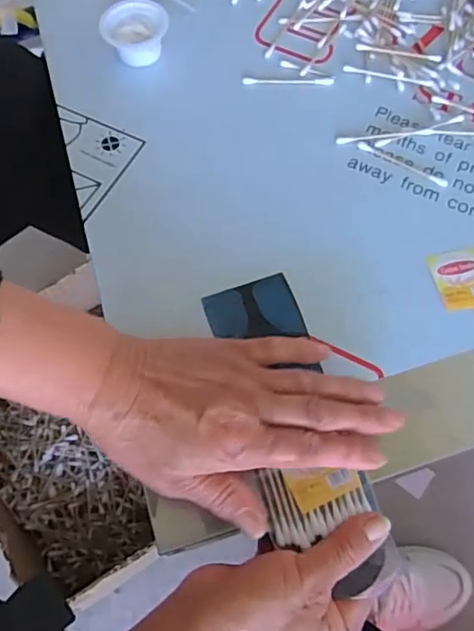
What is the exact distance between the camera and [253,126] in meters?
0.435

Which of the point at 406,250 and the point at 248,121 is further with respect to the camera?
the point at 248,121

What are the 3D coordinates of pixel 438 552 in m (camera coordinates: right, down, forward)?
(0.257, 0.303, 0.710)

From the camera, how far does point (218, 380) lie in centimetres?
30.2

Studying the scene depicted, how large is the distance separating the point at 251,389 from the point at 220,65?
29.1 cm

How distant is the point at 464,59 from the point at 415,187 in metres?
0.142

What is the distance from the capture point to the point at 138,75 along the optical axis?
0.459 metres

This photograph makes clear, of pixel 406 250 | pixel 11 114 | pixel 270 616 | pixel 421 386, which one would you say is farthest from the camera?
pixel 11 114

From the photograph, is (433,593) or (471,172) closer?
(471,172)

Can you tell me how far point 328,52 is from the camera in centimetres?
46.2

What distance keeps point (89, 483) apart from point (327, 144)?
49.5 cm

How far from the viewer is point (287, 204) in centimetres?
41.3

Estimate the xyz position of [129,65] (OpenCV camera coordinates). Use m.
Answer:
(-0.089, -0.209, 0.459)

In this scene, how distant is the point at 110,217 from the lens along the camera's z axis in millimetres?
404

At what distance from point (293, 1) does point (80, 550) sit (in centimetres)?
64.4

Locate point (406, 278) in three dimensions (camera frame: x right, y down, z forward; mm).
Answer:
(117, -25, 379)

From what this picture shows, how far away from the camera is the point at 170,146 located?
0.431 m

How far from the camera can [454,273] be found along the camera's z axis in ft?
1.239

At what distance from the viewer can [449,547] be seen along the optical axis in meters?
0.732

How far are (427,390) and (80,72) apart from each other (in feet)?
1.211

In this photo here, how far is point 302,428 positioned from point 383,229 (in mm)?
170

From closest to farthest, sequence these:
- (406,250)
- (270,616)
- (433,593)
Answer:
(270,616) < (406,250) < (433,593)

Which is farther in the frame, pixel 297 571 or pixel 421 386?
pixel 421 386
